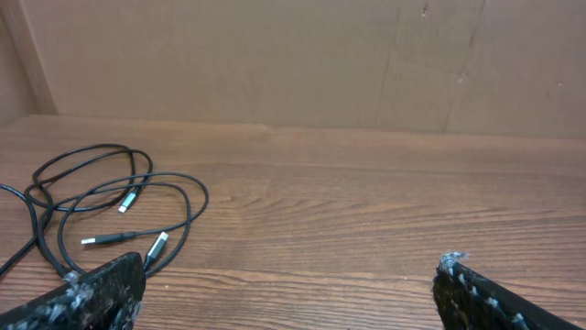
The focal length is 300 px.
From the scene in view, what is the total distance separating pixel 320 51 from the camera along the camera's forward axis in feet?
1.81

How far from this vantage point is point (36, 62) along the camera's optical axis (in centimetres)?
57.2

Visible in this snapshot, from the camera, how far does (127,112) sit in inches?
24.31

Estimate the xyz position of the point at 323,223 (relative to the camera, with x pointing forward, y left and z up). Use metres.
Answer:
(0.363, -0.036, -0.070)

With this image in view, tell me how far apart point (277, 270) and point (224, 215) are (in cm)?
10.7

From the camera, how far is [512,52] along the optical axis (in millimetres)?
546

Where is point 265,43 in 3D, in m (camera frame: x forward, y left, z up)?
(0.545, 0.053, 0.225)

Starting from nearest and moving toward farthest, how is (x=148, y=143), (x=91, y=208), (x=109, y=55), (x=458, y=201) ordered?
1. (x=91, y=208)
2. (x=458, y=201)
3. (x=148, y=143)
4. (x=109, y=55)

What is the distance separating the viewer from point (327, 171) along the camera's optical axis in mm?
466

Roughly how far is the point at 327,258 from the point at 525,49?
551 millimetres

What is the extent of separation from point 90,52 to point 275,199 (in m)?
0.47

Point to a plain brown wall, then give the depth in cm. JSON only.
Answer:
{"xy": [302, 55], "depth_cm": 55.4}

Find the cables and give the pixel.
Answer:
(111, 196)

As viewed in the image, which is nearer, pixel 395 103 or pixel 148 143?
pixel 148 143

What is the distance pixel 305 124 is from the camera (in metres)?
0.62

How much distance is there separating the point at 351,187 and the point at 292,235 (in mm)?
132

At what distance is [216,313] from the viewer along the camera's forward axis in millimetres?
256

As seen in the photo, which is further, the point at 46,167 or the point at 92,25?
the point at 92,25

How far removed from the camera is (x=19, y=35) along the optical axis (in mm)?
550
